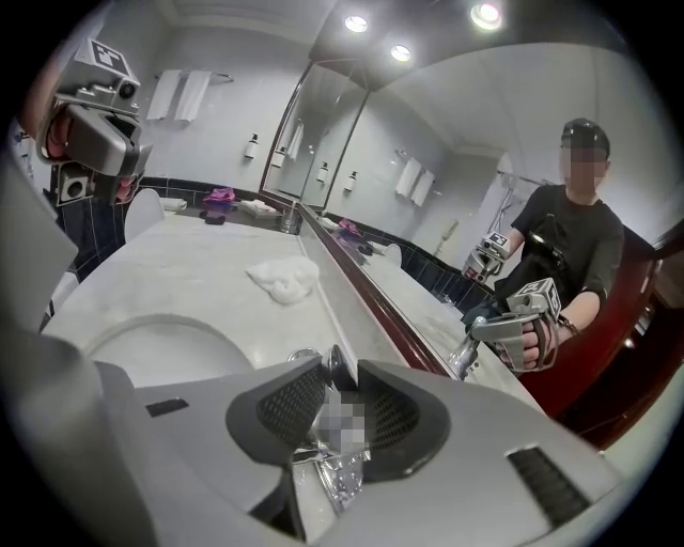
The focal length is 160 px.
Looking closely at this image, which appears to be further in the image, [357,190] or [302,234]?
[357,190]

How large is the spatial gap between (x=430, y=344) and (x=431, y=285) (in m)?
1.650

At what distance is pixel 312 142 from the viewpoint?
130.4 centimetres

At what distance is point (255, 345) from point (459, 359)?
32.9 centimetres

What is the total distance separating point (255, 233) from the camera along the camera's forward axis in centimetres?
61.1

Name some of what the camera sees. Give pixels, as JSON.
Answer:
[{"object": "chrome faucet lever", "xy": [333, 361]}]

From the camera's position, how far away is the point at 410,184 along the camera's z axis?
132.8 centimetres

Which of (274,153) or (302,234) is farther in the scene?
(274,153)

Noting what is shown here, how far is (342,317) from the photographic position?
12.86 inches

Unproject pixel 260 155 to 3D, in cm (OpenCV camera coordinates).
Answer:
(-54.9, -79.7, 84.8)

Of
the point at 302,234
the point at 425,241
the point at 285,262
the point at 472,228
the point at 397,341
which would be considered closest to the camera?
the point at 397,341

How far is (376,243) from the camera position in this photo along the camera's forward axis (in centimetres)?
166.4

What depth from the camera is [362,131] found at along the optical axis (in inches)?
39.65

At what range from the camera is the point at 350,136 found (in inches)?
39.58

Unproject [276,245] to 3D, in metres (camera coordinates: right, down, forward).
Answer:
(-0.256, -0.118, 0.582)

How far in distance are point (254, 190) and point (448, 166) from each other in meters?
1.860

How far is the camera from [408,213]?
155.2 cm

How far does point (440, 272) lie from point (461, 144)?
138.5 cm
